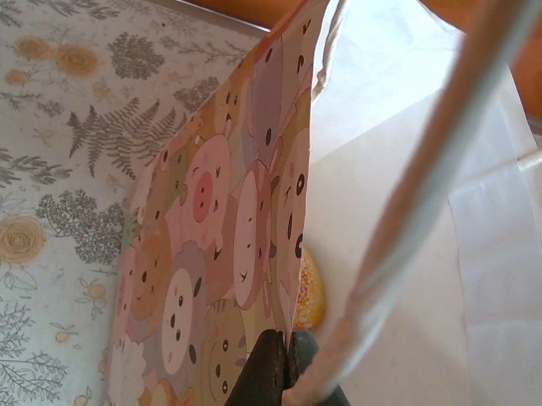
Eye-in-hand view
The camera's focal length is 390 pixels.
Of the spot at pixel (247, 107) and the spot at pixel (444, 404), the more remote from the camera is the spot at pixel (444, 404).
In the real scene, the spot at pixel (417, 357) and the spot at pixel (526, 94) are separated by 50 cm, point to point.
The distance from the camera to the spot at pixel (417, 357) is 39 cm.
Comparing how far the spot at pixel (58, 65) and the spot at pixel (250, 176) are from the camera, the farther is the spot at pixel (58, 65).
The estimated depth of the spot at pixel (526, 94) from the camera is 63 cm.
